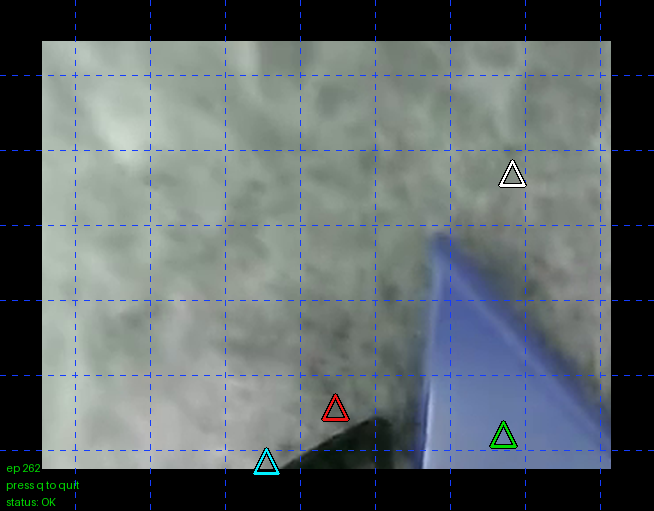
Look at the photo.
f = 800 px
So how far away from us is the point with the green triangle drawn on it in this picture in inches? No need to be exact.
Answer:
4 inches
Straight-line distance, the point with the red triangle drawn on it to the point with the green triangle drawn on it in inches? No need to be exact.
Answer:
1 inch
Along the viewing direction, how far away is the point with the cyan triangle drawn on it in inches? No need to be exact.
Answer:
5 inches
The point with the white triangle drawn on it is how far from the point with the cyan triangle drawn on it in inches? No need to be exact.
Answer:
2 inches
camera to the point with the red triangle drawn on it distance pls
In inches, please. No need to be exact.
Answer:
5 inches
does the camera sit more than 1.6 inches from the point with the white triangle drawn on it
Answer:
Yep
